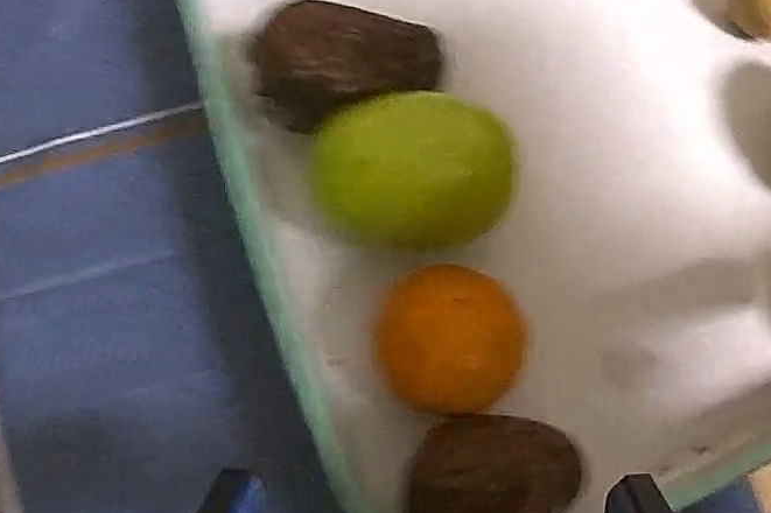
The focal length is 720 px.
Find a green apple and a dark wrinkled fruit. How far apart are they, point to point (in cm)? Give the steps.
Green apple: pixel (414, 171), depth ≈ 15.9 cm
Dark wrinkled fruit: pixel (493, 496), depth ≈ 14.5 cm
Offset across the image ≈ 7.2 cm
Depth offset = 15.9 - 14.5 = 1.4 cm
Straight-line distance = √(offset across the image² + depth offset²) = √(7.2² + 1.4²) = 7.3 cm
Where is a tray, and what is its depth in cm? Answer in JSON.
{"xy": [231, 163], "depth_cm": 16.1}
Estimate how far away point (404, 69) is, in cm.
18.2
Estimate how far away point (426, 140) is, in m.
0.160
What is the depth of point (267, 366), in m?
0.176
